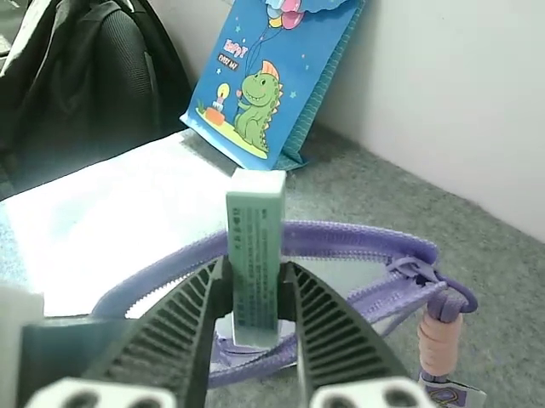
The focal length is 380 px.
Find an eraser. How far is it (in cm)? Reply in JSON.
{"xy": [256, 195], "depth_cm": 10.6}
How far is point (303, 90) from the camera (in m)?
0.443
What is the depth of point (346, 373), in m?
0.081
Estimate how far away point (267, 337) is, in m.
0.128
